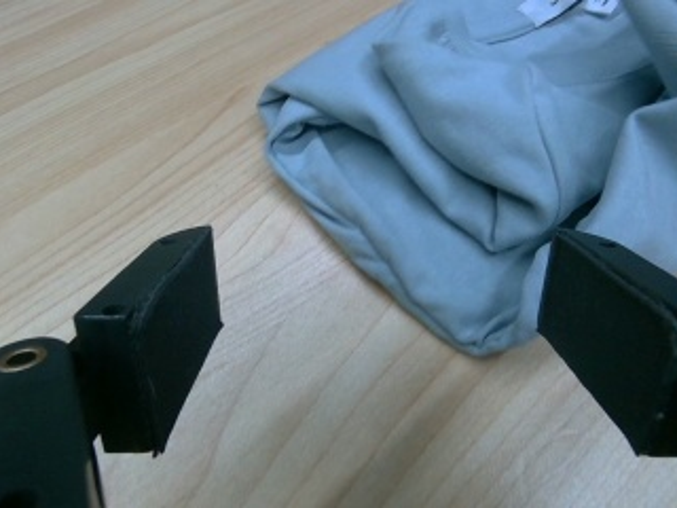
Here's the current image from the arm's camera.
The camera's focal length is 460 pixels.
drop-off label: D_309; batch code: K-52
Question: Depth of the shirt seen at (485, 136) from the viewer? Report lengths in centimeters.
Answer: I'd say 13.9 cm.

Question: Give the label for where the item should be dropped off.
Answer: The drop-off label is D_309.

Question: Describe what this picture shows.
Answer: A crumpled piece of light blue fabric lies on a pale wood-grain surface, with two black gripper jaws in the foreground.

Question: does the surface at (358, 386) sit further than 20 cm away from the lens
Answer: No

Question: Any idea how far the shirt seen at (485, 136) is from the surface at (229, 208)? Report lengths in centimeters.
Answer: About 9.0 cm, straight-line.

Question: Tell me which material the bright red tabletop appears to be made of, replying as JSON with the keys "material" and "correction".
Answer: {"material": "wood or a wood-grain finish", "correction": "The tabletop is light tan, not bright red."}

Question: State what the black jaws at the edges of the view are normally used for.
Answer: They are normally used for gripping and holding objects.

